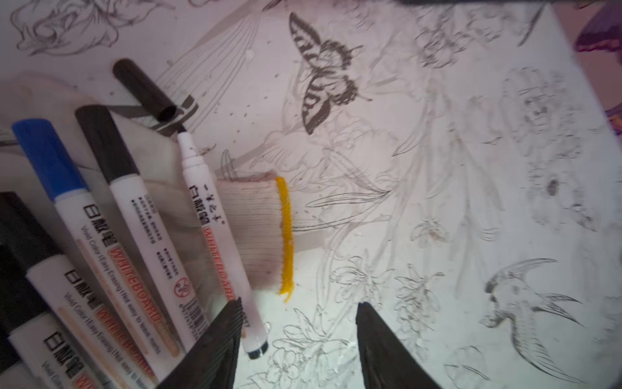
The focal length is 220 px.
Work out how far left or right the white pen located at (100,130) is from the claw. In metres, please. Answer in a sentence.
The off-center distance of the white pen located at (100,130) from the gripper centerline is 0.094 m left.

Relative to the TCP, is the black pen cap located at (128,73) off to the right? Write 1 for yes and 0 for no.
0

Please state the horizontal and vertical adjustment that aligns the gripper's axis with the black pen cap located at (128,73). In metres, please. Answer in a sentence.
In the tool frame, pointing the fingers straight at the black pen cap located at (128,73) calls for a shift of 0.097 m left and 0.088 m up.

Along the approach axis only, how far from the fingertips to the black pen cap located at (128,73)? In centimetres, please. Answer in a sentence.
The approach depth from the fingertips to the black pen cap located at (128,73) is about 7.5 cm.

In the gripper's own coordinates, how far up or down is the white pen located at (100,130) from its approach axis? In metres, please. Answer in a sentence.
The TCP, moving up or down in the gripper frame to center on the white pen located at (100,130), needs to go 0.065 m up.

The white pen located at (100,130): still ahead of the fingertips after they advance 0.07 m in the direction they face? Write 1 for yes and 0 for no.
0

